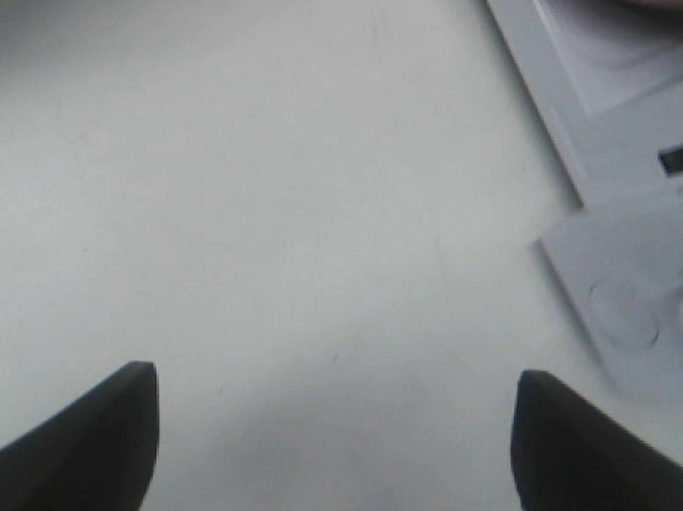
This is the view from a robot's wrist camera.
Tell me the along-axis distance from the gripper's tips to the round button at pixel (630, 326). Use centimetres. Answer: 15.0
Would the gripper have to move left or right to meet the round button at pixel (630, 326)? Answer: right
